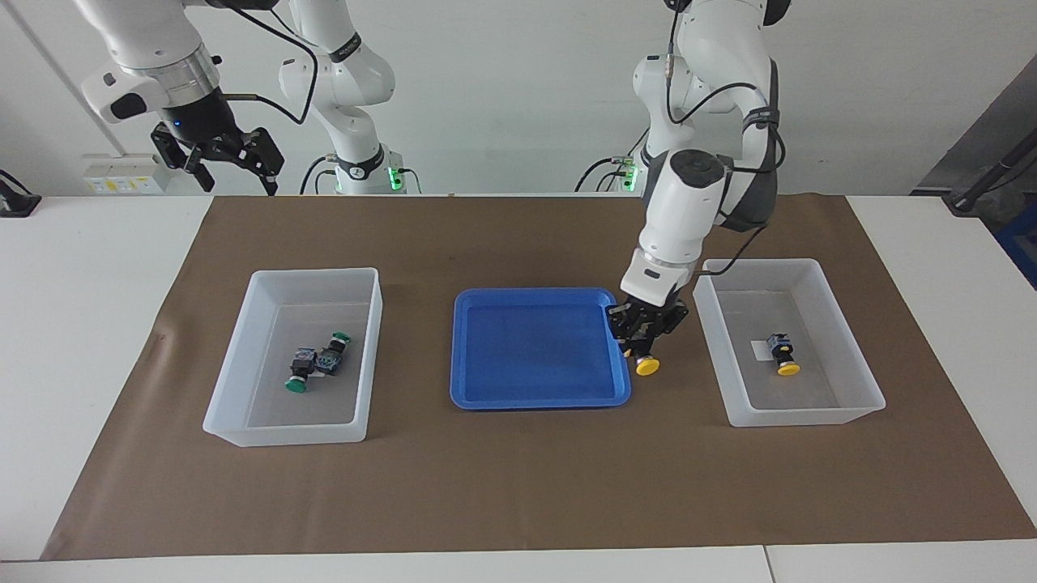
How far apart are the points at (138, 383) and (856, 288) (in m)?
1.478
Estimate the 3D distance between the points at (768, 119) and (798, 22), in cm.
116.3
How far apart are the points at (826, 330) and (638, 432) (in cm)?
43.7
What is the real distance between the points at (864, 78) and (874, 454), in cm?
144.5
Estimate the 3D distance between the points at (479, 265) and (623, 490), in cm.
54.6
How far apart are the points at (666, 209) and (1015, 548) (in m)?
0.827
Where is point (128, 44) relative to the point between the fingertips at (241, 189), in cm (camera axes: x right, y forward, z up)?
1.1, -22.1, 9.7
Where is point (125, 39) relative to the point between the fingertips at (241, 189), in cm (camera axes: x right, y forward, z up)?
1.2, -22.5, 10.0
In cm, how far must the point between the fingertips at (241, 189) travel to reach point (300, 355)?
35.4
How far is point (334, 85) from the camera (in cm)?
108.9
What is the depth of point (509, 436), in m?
0.886
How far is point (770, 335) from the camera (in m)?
1.006
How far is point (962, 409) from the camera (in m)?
0.943
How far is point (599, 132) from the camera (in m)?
1.860
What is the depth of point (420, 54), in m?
1.593
